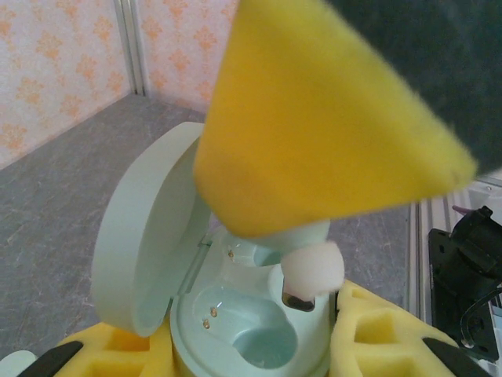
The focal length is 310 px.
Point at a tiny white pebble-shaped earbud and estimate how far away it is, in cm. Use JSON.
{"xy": [312, 269], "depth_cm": 6.0}
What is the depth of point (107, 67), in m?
0.740
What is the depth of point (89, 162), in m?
0.589
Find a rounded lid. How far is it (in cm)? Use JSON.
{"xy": [154, 225], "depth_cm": 5.4}
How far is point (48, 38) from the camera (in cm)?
58.6
